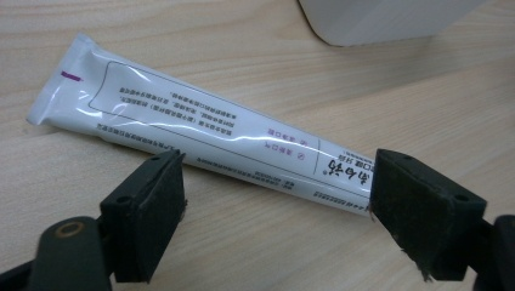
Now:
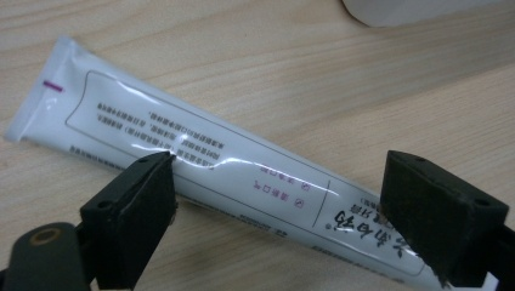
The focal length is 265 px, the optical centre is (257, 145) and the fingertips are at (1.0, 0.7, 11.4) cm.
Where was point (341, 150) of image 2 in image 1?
[320, 132]
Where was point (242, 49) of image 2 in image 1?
[239, 52]
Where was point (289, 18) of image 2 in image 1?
[274, 34]
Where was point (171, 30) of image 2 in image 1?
[183, 33]
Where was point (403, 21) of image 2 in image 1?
[354, 42]
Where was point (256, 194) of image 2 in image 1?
[267, 152]
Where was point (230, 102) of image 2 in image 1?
[233, 90]
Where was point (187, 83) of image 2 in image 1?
[196, 73]
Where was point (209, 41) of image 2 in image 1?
[212, 44]
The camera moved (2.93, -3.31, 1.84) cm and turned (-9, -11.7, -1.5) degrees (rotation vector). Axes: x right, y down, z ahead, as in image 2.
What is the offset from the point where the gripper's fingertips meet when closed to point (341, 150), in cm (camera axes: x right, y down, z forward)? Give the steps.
In image 1: (320, 132)
Lens distortion: small
Corrected for the turn = (320, 132) rotated by (9, 11.7, 1.5) degrees = (384, 89)
Parallax in y = 89 - 150 = -61 px
Pixels from centre = 89 - 145 = -56 px
Depth = (focal length · move down - pixels from centre · move ahead) / parallax = (265 · (-3.31) - (-56) · 1.84) / (-61) = (-877.15 - (-103.04)) / (-61) = -774.11 / (-61) = 12.7 cm
Right of the camera = (x - centre x) · depth / focal length = (341 - 257) · 12.7 / 265 = 4.0 cm
Down from the camera = (y - centre y) · depth / focal length = (150 - 145) · 12.7 / 265 = 0.2 cm
From the fingertips = (right, down, depth) - fingertips = (4.0, 0.2, 12.7) - (1.0, 0.7, 11.4) = (3.0, -0.5, 1.3) cm
Would closing now pinch that exact spot? maybe
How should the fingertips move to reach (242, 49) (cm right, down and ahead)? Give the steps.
In image 1: (239, 52)
Lens distortion: small
Corrected for the turn = (239, 52) rotated by (9, 11.7, 1.5) degrees = (297, 1)
Parallax in x = 297 - 242 = 55 px
Pixels from centre = 297 - 257 = 40 px
Depth = (focal length · move right - pixels from centre · move ahead) / parallax = (265 · 2.93 - 40 · 1.84) / 55 = (776.45 - 73.6) / 55 = 702.85 / 55 = 12.8 cm
Right of the camera = (x - centre x) · depth / focal length = (242 - 257) · 12.8 / 265 = -0.7 cm
Down from the camera = (y - centre y) · depth / focal length = (49 - 145) · 12.8 / 265 = -4.6 cm
From the fingertips = (right, down, depth) - fingertips = (-0.7, -4.6, 12.8) - (1.0, 0.7, 11.4) = (-1.7, -5.3, 1.4) cm
Would closing now pinch that exact spot? no
